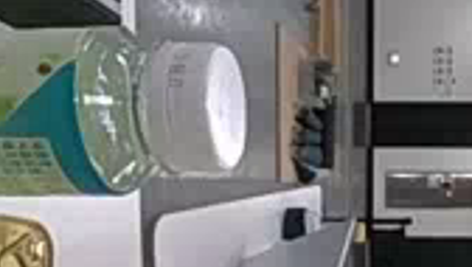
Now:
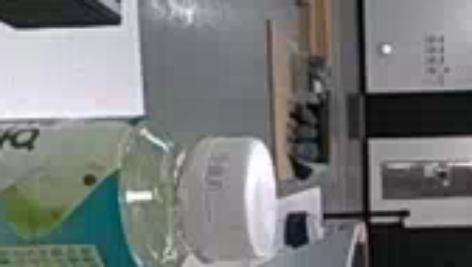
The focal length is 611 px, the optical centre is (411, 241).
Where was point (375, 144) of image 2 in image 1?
[380, 153]
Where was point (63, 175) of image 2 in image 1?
[17, 64]
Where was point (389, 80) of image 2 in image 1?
[396, 89]
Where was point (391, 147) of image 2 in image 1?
[396, 156]
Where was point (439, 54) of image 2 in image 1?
[447, 66]
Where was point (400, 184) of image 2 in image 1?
[403, 193]
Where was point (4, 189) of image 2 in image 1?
out of view
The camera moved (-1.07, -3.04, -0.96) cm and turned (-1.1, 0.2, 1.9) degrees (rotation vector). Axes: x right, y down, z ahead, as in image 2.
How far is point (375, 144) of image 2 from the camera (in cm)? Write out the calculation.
Match in image 1: (380, 153)
Lens distortion: small
Without the rotation = (380, 153) rotated by (1.1, -0.2, -1.9) degrees = (375, 142)
Shift in y = 142 - 144 = -2 px, too small to triangulate
Depth by eye ≈ 725.7 cm
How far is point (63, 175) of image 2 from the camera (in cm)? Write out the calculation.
Match in image 1: (17, 64)
Lens distortion: too large to triangulate
Depth by eye ≈ 18.0 cm
